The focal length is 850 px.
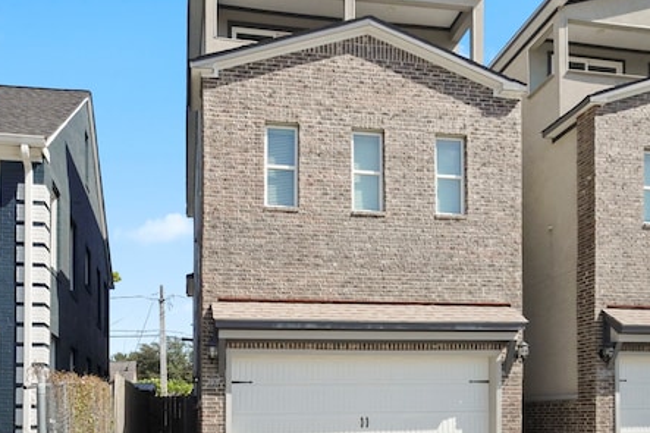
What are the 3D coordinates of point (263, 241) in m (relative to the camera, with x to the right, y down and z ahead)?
(-1.08, 0.44, 14.84)

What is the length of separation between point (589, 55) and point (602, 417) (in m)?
9.61

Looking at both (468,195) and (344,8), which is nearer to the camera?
(468,195)

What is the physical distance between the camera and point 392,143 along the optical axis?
1570cm

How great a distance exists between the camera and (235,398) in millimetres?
14414

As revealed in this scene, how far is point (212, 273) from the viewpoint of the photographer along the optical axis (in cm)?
1455

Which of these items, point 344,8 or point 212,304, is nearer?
point 212,304

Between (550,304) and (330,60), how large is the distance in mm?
7089

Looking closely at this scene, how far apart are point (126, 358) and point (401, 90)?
62419 millimetres

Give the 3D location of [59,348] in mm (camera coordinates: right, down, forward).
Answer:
(-5065, 2518, 15994)

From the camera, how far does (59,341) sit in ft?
52.3

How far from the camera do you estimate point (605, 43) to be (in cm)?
2078

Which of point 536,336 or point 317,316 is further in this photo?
point 536,336

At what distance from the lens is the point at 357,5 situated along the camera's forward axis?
19.5 m

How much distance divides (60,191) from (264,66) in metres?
4.82

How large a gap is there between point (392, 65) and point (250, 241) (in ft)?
14.2

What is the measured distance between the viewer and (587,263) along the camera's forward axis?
16.6 metres

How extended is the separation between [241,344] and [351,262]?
2.51 meters

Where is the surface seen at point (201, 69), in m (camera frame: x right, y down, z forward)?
(-2.18, -2.59, 14.92)

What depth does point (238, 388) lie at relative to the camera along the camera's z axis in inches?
569

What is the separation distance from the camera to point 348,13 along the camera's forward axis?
60.2ft
